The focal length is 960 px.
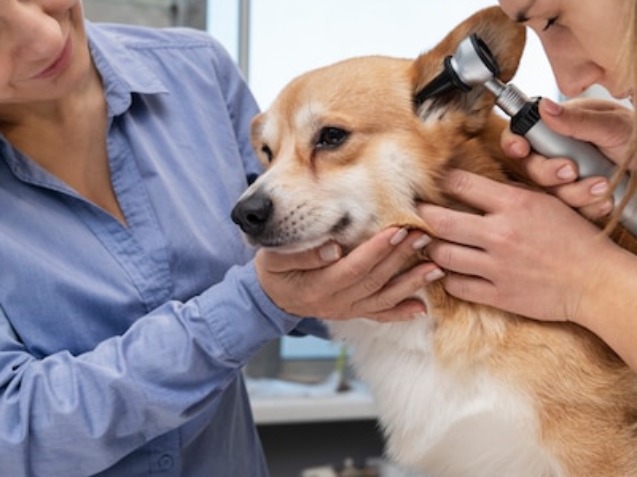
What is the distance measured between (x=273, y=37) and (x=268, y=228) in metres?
1.64

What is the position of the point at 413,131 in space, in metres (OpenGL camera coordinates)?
(0.11, 0.12, -1.10)

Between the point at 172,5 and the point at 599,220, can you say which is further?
the point at 172,5

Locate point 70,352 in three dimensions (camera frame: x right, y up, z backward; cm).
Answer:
(-29, -13, -111)

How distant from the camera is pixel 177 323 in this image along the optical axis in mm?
1020

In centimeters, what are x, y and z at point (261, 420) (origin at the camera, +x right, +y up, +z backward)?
(-13, -43, -225)

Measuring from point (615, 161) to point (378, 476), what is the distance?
5.54 ft

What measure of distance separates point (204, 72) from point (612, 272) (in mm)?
695

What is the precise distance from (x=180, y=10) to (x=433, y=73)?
4.60ft

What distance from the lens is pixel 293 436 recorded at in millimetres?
2475

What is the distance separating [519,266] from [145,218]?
0.48 meters

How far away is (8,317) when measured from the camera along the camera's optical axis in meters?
1.09

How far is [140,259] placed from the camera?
1.15 metres

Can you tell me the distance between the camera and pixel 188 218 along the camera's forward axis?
47.0 inches

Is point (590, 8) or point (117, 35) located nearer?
point (590, 8)

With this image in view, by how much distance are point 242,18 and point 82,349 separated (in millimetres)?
1372

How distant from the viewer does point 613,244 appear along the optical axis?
2.98 feet

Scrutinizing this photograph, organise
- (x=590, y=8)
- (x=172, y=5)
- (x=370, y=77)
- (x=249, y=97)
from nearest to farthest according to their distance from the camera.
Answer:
(x=590, y=8) < (x=370, y=77) < (x=249, y=97) < (x=172, y=5)

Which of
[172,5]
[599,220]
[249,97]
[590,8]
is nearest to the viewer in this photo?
[590,8]

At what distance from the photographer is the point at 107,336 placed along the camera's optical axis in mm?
1140

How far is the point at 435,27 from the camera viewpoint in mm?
2751

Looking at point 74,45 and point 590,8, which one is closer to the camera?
point 590,8

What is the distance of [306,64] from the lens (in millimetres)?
2599
